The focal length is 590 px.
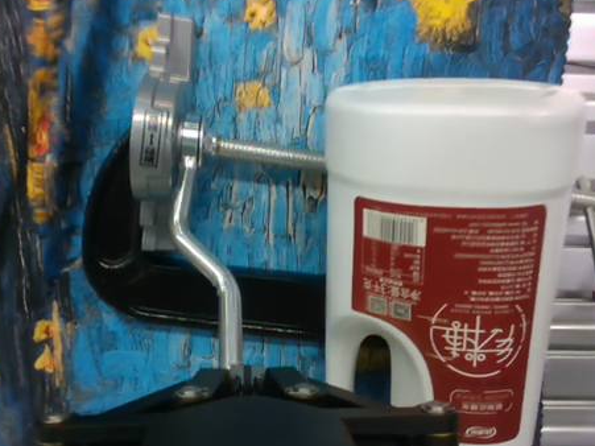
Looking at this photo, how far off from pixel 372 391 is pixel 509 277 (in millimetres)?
177

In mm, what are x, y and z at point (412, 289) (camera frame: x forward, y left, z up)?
(311, -59, -34)

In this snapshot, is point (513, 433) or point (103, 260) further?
point (103, 260)

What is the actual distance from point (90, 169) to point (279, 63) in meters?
0.14

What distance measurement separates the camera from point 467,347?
0.32 m

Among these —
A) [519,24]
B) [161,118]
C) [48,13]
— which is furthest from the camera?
[519,24]

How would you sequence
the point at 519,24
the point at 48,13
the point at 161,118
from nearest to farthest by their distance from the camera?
the point at 161,118, the point at 48,13, the point at 519,24

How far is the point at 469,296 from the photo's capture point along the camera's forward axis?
0.30m

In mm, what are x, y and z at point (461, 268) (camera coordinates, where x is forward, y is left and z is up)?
(300, -80, -22)

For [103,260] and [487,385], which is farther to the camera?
[103,260]

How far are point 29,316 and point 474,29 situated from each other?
1.171ft

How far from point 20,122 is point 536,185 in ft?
1.03

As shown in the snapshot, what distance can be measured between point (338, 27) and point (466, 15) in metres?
0.08

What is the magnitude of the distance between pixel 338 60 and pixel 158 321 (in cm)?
21.4

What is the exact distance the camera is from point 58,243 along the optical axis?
39.7 centimetres

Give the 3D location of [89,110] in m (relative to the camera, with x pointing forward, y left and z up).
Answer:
(0.383, 0.137, 0.074)

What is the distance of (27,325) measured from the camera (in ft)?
1.33

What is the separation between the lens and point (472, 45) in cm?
40.0

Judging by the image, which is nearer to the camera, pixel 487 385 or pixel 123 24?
pixel 487 385

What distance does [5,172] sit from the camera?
38.9cm

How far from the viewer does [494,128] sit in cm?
27.8

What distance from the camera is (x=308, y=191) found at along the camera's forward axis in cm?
41.1

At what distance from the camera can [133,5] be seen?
377 mm
